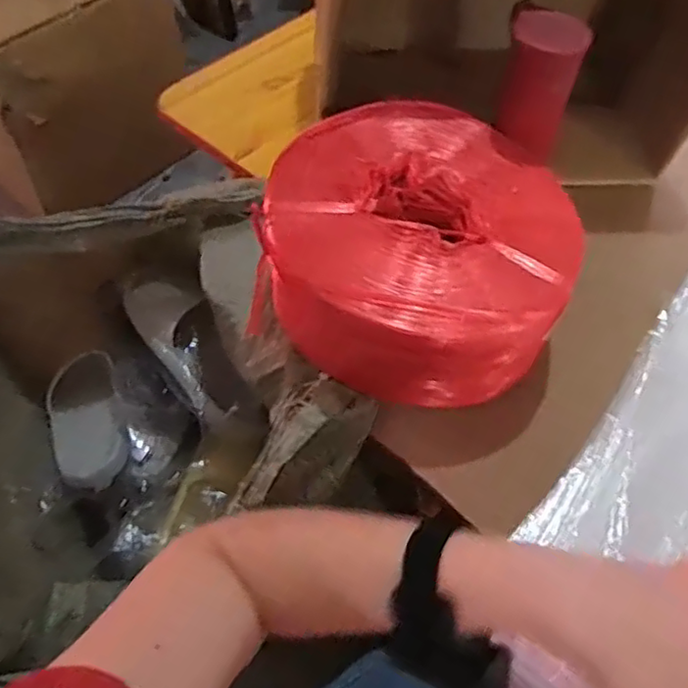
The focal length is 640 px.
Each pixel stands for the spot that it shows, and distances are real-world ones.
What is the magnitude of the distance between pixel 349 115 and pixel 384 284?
18.7 cm

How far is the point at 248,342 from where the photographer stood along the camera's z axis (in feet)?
2.11

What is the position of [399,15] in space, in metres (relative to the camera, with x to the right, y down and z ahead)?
(0.077, -0.455, 0.890)

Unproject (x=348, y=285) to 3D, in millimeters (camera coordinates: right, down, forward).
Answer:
(4, -50, 554)

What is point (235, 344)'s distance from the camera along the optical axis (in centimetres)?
65.3

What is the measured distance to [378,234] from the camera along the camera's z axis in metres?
0.55

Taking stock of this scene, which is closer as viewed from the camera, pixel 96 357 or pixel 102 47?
pixel 96 357

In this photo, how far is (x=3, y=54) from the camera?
1.29m

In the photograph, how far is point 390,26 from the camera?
2.953ft

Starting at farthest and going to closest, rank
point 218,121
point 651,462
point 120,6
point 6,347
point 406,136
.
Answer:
point 120,6 > point 6,347 > point 218,121 > point 406,136 > point 651,462

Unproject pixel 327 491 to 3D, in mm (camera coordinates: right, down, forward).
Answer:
(-15, 139, 606)

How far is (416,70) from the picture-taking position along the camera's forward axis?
0.95 metres

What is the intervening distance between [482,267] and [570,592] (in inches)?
11.32

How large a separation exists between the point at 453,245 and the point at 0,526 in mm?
510

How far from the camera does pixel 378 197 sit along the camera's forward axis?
585mm

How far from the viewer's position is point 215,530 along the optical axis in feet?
1.34

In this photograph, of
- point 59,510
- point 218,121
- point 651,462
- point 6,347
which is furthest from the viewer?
point 6,347

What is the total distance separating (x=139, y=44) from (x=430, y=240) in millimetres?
1337

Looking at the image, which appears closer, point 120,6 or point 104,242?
point 104,242

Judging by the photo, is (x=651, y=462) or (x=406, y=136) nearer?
(x=651, y=462)

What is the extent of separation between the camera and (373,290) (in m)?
0.55

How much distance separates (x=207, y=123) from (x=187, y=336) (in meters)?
0.28

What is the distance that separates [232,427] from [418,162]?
1.221 ft
